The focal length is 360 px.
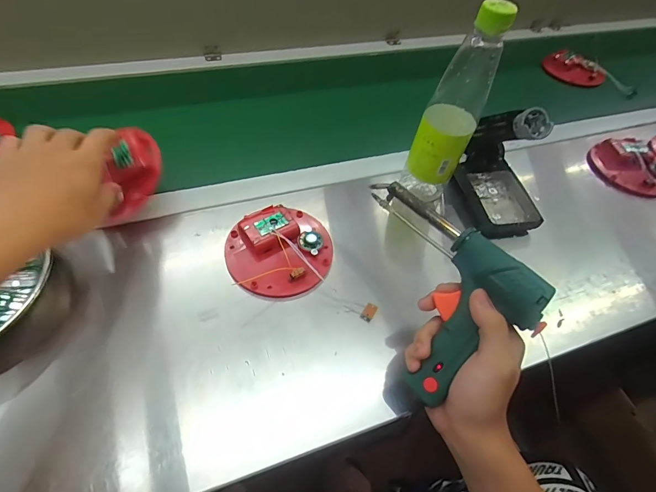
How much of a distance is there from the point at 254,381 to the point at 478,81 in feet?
1.249

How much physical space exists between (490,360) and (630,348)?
3.548 feet

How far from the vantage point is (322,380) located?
13.95 inches

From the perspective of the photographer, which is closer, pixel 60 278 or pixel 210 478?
pixel 210 478

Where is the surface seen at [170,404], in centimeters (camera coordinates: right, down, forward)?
(-13.6, 13.8, 31.7)

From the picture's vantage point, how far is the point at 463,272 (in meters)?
0.328

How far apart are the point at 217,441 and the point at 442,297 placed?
232 mm

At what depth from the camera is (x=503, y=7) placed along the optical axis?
0.337 metres

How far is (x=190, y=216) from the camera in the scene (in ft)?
1.482

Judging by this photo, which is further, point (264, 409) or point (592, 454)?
point (592, 454)

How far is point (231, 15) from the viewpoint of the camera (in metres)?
0.767

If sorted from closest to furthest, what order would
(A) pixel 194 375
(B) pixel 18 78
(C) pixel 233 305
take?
(A) pixel 194 375 → (C) pixel 233 305 → (B) pixel 18 78

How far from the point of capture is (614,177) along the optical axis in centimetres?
58.1

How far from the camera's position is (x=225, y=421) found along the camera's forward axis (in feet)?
1.063

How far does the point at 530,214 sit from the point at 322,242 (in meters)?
0.286

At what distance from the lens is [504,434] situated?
29.3 cm

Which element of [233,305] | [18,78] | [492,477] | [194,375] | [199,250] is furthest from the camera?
[18,78]

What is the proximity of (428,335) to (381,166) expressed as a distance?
28.2cm

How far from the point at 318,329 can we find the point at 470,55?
32.0 cm

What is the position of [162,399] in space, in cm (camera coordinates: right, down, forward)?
(-14.4, 13.3, 31.8)

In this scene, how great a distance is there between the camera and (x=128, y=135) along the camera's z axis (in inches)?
16.79

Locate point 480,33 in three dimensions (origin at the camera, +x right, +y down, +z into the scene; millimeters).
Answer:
(149, -209, 356)
